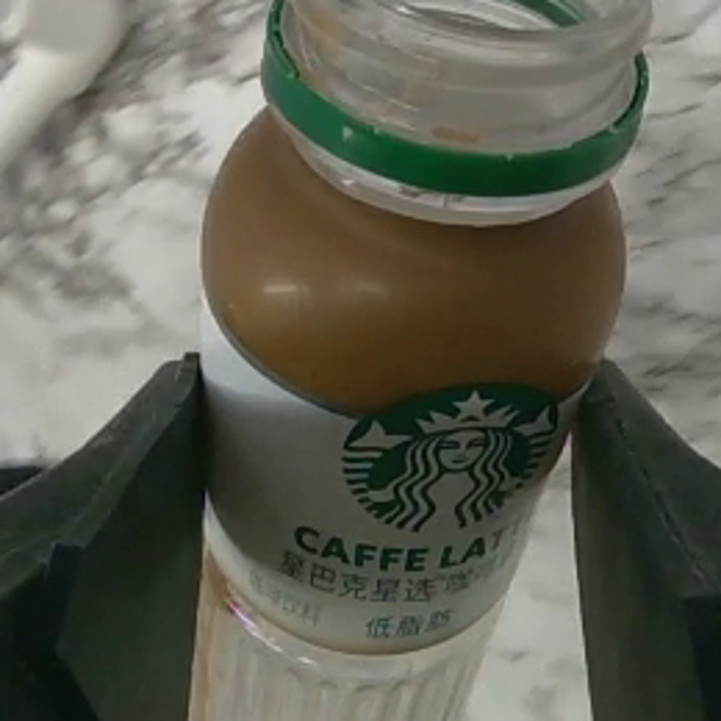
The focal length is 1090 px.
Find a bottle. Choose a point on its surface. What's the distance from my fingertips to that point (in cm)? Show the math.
Where the fingertips would meet: at (406, 386), depth: about 14.9 cm
Bottle: at (414, 237), depth: about 10.9 cm
Forward = object depth - fingertip depth = 10.9 - 14.9 = -4.0 cm
Right of the fingertips: about 0.2 cm
Down from the fingertips: about -2.0 cm
Distance = sqrt(forward^2 + right^2 + down^2) = sqrt((-4.0)^2 + 0.2^2 + (-2.0)^2) = 4.5 cm
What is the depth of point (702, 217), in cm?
31.0
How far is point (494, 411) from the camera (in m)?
0.118
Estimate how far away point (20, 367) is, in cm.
57.4
